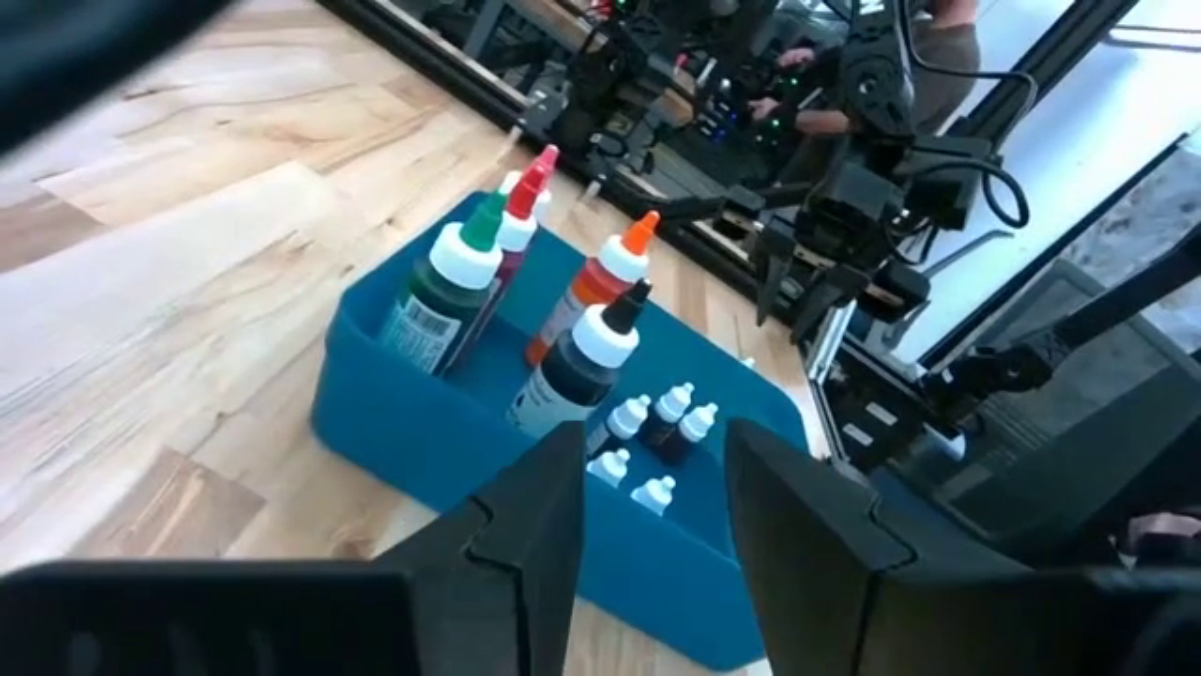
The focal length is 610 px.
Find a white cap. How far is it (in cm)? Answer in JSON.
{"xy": [470, 265], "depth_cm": 25.5}
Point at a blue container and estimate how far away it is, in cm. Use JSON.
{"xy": [419, 429], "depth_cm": 25.1}
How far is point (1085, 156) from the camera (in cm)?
269.9
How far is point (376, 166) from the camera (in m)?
0.474
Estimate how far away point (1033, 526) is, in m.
1.515
